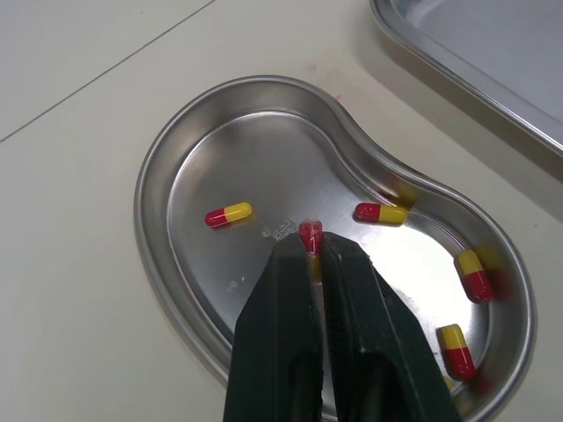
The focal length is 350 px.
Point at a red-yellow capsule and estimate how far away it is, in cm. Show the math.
Location: (223, 215)
Edge pixels: (205, 221), (250, 208)
Size in pixels = sqrt((250 - 205)**2 + (221 - 208)**2) = 47 px
True size ~ 2.2 cm
Depth = focal length * true size / size in pixels = 350 * 2.2 / 47 = 16.4 cm
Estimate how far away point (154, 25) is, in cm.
24.6
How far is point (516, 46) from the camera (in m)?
0.189
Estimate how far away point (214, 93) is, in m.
0.180
